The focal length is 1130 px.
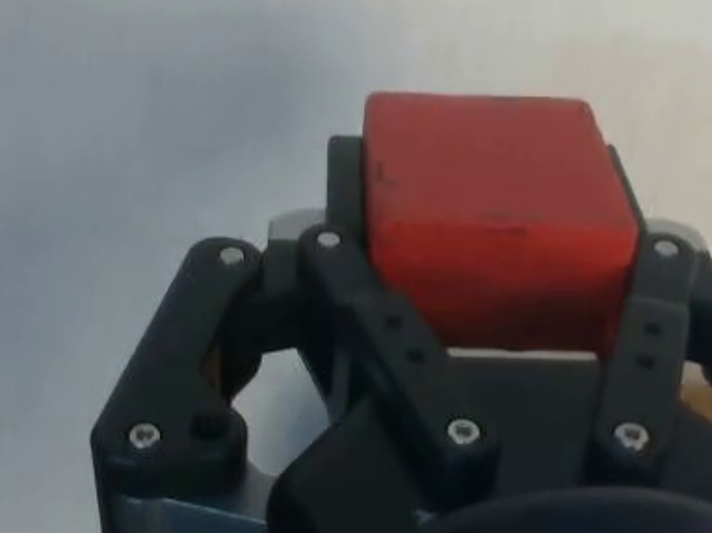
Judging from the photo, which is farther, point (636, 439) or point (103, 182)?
point (103, 182)

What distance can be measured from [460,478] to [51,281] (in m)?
0.272

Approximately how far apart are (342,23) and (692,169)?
0.126 metres

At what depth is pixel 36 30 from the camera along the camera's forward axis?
1.072ft

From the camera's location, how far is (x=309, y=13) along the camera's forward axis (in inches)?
13.05

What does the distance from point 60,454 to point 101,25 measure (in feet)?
0.573

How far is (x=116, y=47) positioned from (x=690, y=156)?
0.601 ft

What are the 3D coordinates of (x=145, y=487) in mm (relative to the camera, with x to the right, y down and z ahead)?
(-28, 29, 146)

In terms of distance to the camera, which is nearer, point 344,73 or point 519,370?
point 519,370

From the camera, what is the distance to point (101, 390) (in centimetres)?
40.7

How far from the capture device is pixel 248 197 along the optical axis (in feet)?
1.199

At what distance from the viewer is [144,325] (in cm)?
39.1

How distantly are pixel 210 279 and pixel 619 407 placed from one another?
71mm

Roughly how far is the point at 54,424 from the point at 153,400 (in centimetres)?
27.7

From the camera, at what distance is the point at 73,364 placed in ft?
1.310

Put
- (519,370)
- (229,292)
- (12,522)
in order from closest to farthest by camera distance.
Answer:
1. (519,370)
2. (229,292)
3. (12,522)

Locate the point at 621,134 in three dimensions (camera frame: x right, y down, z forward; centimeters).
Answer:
(8.4, -4.1, 36.4)

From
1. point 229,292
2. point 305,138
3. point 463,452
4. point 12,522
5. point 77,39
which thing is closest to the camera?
point 463,452

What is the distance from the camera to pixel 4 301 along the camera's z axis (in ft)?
1.249

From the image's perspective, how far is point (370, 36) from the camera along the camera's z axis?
0.337 metres

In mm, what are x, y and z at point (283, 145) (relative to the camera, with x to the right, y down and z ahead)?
(-23, -38, 355)

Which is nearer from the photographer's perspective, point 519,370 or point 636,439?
point 636,439

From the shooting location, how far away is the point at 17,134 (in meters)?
0.345
